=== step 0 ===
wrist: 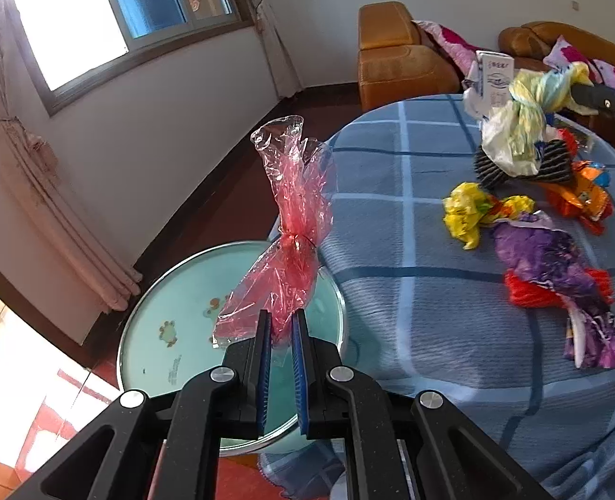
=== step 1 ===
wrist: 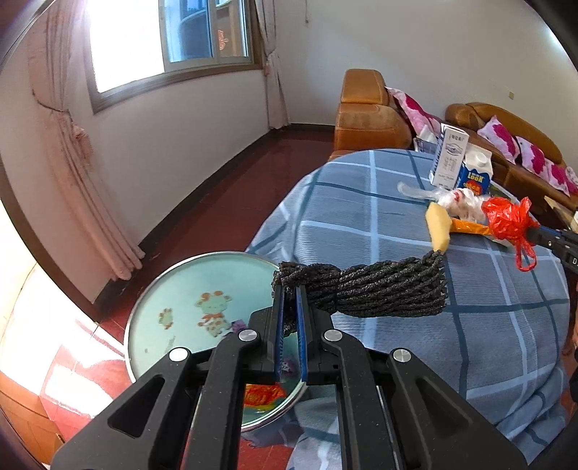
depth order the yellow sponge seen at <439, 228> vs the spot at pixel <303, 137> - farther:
spot at pixel <303, 137>
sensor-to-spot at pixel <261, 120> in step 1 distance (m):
2.157
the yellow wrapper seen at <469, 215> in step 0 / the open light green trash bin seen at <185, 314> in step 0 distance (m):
0.328
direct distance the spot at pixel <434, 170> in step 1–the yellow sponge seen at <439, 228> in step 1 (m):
0.194
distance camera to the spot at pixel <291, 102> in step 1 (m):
2.272
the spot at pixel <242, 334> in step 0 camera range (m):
0.125
